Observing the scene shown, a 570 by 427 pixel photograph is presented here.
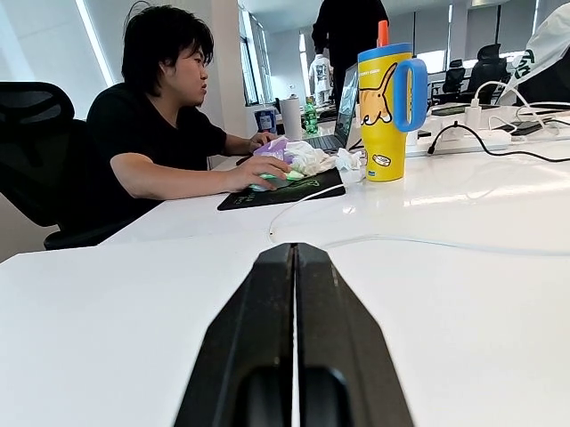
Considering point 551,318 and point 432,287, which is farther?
point 432,287

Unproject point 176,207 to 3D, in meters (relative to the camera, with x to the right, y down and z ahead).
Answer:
(-0.241, -0.054, 0.570)

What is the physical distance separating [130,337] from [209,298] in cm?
6.8

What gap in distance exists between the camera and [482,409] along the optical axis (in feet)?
0.441

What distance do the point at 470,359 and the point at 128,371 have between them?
225mm

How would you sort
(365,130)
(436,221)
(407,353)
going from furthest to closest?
(365,130), (436,221), (407,353)

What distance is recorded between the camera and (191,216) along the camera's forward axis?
0.492 meters

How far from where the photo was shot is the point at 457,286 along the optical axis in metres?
0.215

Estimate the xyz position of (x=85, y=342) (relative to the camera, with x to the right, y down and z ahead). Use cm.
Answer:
(-17.2, 9.2, 22.7)

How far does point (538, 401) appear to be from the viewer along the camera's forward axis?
13.2 cm

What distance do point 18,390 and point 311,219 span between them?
32.9cm

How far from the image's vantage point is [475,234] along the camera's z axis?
28.0 centimetres

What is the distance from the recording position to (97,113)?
0.727 metres

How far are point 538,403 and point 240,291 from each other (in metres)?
0.165

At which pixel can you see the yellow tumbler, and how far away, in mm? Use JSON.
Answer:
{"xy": [385, 110], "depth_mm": 436}

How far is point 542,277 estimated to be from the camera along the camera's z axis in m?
0.208

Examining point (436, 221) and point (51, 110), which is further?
point (51, 110)

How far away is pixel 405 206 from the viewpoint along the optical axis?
372 mm
